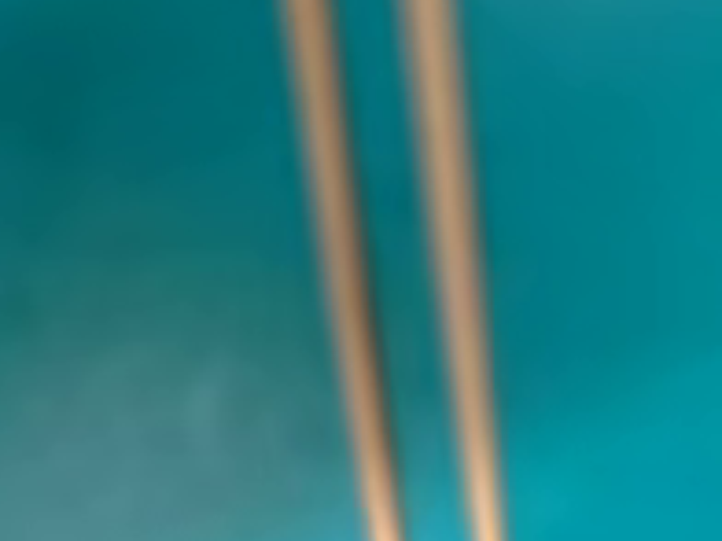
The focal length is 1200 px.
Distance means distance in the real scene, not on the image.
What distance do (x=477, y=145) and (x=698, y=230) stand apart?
0.049 metres

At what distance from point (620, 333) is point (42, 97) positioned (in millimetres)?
120

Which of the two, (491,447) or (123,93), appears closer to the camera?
(123,93)

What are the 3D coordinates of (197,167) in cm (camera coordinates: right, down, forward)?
(-3.0, -1.9, 22.8)

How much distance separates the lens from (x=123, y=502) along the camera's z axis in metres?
0.251

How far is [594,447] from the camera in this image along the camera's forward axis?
25.1 centimetres

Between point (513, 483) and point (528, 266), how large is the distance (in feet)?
0.160

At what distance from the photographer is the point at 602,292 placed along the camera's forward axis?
23.9cm

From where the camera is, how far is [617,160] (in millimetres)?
230

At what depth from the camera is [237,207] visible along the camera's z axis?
0.758 feet

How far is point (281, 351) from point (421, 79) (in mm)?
61

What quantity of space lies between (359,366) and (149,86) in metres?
0.068

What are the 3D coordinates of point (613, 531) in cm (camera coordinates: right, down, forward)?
(5.5, 5.7, 25.9)

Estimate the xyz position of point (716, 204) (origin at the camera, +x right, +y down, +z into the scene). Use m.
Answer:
(0.072, -0.013, 0.234)

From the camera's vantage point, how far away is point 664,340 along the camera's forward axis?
24.4cm

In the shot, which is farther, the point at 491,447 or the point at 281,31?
the point at 491,447

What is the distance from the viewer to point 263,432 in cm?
24.7

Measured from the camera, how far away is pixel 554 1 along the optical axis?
21.9cm

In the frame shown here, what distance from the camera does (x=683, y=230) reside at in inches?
9.27

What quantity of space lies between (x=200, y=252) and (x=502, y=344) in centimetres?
6.2
